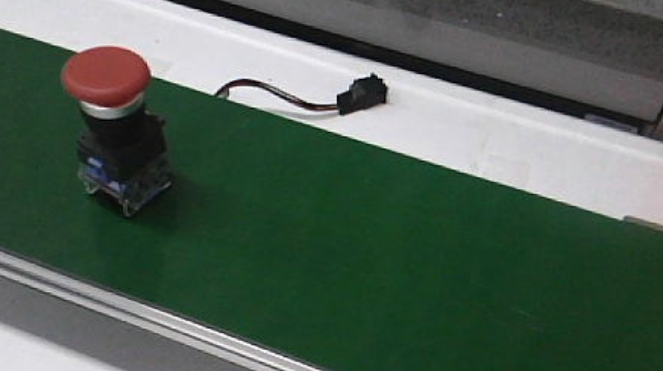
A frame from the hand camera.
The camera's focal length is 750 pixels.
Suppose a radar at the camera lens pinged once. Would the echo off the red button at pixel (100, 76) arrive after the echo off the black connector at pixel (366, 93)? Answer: no
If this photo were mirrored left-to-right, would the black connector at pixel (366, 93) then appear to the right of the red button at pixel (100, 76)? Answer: no
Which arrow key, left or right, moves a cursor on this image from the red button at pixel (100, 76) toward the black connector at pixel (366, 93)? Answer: right
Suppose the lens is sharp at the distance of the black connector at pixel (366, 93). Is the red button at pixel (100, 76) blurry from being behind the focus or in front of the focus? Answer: in front of the focus
